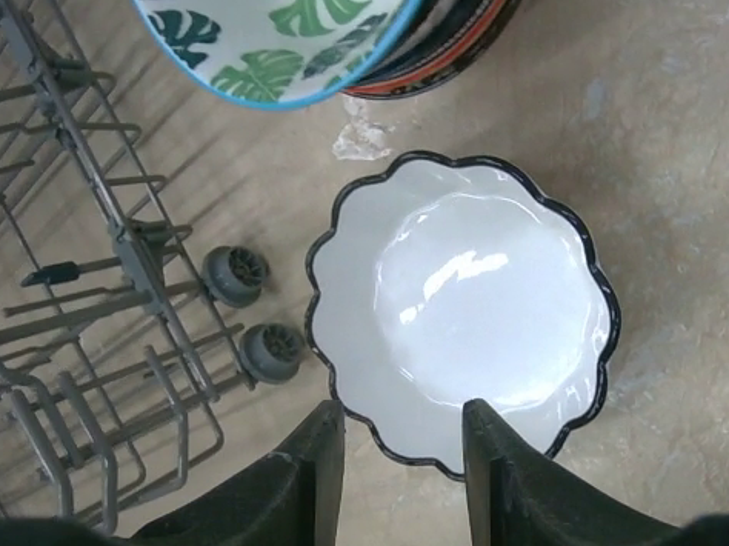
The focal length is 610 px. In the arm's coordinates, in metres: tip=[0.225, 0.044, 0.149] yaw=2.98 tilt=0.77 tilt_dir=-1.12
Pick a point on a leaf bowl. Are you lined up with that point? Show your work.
Leaf bowl: at (276, 39)
Going straight down, the gripper lands at: (559, 301)
Offset right in the picture ≈ -0.064 m
Offset up in the picture ≈ 0.096 m
Picture right, in the arm's axes = (cos(yaw), sin(yaw)) = (cos(2.98), sin(2.98)) = (-0.987, 0.161)
Picture up, in the arm's axes = (-sin(yaw), cos(yaw)) = (-0.161, -0.987)
Move = offset right × picture right + offset up × picture up = -0.064 × (-0.987, 0.161) + 0.096 × (-0.161, -0.987) = (0.048, -0.105) m
New position = tip + move = (0.225, 0.044) + (0.048, -0.105) = (0.273, -0.061) m
Distance to move = √(0.048² + (-0.105)²) = 0.115 m
Lined up (within 0.02 m)? 0.115 ≥ 0.02, so no
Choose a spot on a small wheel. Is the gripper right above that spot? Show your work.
Small wheel: at (271, 346)
Going straight down, the gripper lands at: (559, 301)
Offset right in the picture ≈ -0.149 m
Offset up in the picture ≈ -0.034 m
Picture right, in the arm's axes = (cos(yaw), sin(yaw)) = (cos(2.98), sin(2.98)) = (-0.987, 0.161)
Picture up, in the arm's axes = (-sin(yaw), cos(yaw)) = (-0.161, -0.987)
Move = offset right × picture right + offset up × picture up = -0.149 × (-0.987, 0.161) + (-0.034) × (-0.161, -0.987) = (0.153, 0.010) m
New position = tip + move = (0.225, 0.044) + (0.153, 0.010) = (0.378, 0.054) m
Distance to move = √(0.153² + 0.010²) = 0.153 m
Lined up (within 0.02 m)? 0.153 ≥ 0.02, so no
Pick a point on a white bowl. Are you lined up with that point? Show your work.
White bowl: at (460, 283)
Going straight down, the gripper lands at: (559, 301)
Offset right in the picture ≈ -0.047 m
Offset up in the picture ≈ 0.004 m
Picture right, in the arm's axes = (cos(yaw), sin(yaw)) = (cos(2.98), sin(2.98)) = (-0.987, 0.161)
Picture up, in the arm's axes = (-sin(yaw), cos(yaw)) = (-0.161, -0.987)
Move = offset right × picture right + offset up × picture up = -0.047 × (-0.987, 0.161) + 0.004 × (-0.161, -0.987) = (0.046, -0.012) m
New position = tip + move = (0.225, 0.044) + (0.046, -0.012) = (0.271, 0.032) m
Distance to move = √(0.046² + (-0.012)²) = 0.048 m
Lined up (within 0.02 m)? 0.048 ≥ 0.02, so no
